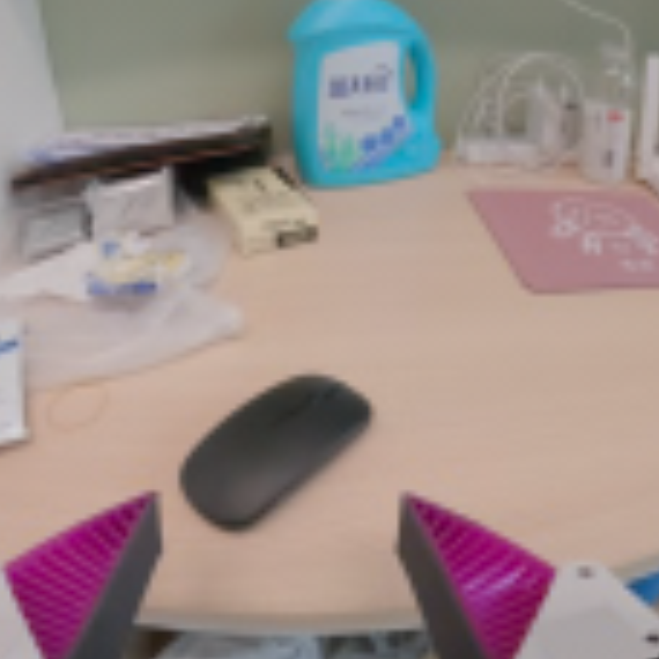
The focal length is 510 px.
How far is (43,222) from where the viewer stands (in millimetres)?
456

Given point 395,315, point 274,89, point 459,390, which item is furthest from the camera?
point 274,89

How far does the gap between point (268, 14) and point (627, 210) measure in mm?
501

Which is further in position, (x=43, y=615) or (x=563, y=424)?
(x=563, y=424)

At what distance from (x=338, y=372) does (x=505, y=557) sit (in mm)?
211

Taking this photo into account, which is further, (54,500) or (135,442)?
(135,442)

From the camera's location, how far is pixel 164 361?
33.3 centimetres

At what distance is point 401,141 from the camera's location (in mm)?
550

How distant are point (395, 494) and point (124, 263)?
269mm

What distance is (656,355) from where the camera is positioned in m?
0.314

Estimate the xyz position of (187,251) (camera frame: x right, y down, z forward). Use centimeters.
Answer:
(-11.3, -6.3, 39.4)

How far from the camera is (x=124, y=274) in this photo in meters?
0.362

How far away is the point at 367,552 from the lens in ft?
0.722

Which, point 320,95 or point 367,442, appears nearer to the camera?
point 367,442

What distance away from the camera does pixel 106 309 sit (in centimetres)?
36.0

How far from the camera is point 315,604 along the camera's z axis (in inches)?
7.83

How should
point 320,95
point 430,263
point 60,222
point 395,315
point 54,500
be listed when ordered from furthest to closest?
point 320,95 > point 60,222 > point 430,263 > point 395,315 > point 54,500

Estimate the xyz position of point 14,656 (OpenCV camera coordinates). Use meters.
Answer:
(-0.054, 0.060, 0.062)

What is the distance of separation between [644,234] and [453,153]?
0.269 meters

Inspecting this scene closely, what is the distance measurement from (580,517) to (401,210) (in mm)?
363

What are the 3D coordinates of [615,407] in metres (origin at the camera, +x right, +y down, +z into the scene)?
(0.182, 0.050, 0.280)

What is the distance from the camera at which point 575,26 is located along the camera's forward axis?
558mm

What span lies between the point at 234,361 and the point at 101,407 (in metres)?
0.094
